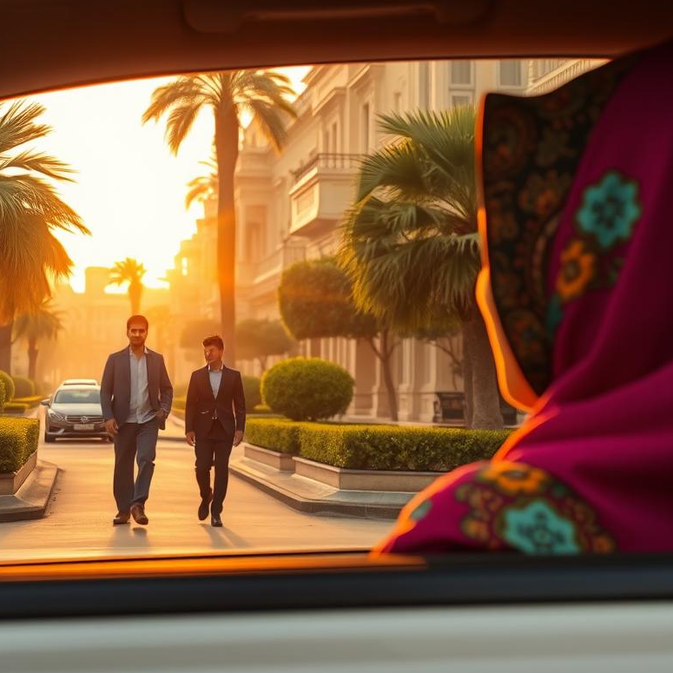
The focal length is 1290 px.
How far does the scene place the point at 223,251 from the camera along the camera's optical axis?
105 ft

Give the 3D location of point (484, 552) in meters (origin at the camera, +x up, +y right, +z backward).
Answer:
(-0.22, 0.15, -1.29)

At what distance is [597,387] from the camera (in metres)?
1.36

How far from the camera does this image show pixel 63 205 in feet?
70.9

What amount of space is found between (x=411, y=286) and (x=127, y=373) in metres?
5.66

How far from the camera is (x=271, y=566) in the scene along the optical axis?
1.26 m

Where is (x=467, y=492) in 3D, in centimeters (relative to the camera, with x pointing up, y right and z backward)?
(-16, 13, -131)

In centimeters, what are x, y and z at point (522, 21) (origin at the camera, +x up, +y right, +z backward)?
(53, 31, -218)

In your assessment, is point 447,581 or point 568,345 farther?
point 568,345

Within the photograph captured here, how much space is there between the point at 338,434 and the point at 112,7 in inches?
563

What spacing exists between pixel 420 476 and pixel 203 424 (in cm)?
337

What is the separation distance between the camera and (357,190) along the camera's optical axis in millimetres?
17449

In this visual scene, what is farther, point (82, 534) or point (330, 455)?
point (330, 455)

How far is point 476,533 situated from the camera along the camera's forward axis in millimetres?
1292

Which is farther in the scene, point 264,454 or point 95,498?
point 264,454

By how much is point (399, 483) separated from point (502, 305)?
14.2m

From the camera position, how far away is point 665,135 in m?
1.34

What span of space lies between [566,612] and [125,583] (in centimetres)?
39

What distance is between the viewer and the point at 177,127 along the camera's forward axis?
3246 centimetres

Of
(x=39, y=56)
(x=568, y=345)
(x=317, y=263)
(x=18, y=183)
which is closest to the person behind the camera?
(x=568, y=345)

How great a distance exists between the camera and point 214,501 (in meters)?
13.7

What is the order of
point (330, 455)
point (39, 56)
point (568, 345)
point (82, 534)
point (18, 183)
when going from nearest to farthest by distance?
point (568, 345), point (39, 56), point (82, 534), point (330, 455), point (18, 183)

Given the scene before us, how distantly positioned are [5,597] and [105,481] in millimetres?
20218
